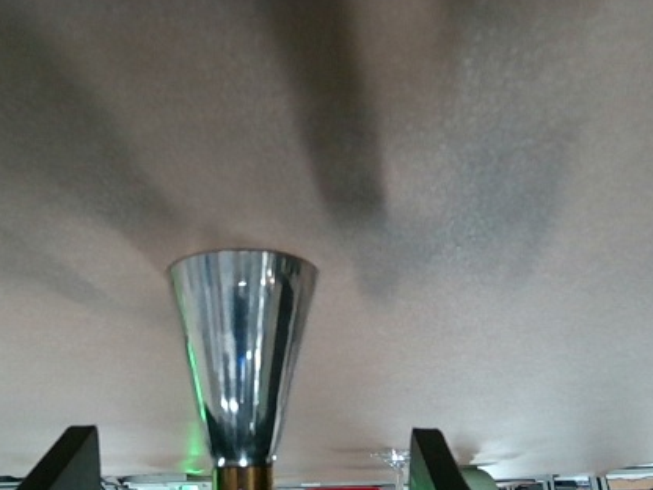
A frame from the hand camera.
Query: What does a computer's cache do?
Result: It keeps frequently used data close at hand so it can be accessed faster.
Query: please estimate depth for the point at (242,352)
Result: about 0.150 meters
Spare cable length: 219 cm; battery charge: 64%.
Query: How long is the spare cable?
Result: 219 cm
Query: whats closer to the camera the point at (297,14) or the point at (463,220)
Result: the point at (297,14)
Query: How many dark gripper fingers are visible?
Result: There are two dark gripper fingers visible.
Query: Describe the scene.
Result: A shiny, silvery cone-shaped object with a gold-coloured part at its narrow end stands out against a plain greyish surface with soft shadows. Two dark gripper fingers show at the bottom edge. Some cluttered background details and a green glow are visible along the bottom.
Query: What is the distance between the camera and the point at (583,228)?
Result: about 0.144 meters
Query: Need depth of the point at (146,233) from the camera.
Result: about 0.133 meters
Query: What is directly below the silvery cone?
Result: A gold-coloured part
